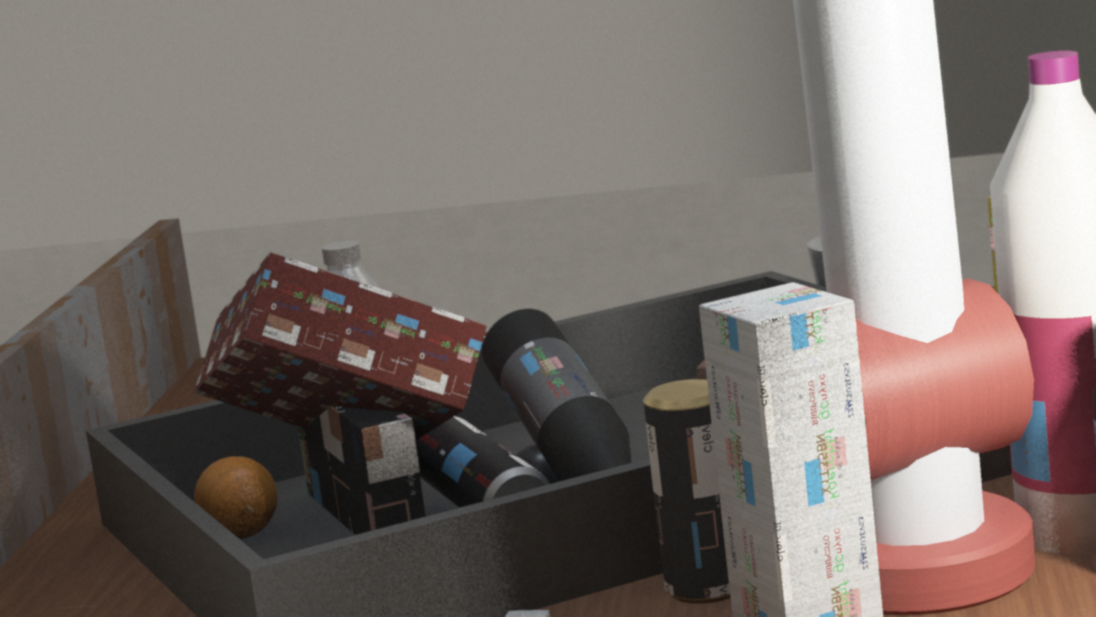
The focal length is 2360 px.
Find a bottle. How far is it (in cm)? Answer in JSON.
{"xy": [555, 395], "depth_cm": 165.5}
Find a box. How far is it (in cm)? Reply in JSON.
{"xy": [336, 350], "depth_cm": 157.6}
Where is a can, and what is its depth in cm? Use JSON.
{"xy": [472, 465], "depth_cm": 164.1}
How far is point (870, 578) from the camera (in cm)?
138.8
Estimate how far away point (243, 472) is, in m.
1.692
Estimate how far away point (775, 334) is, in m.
1.332
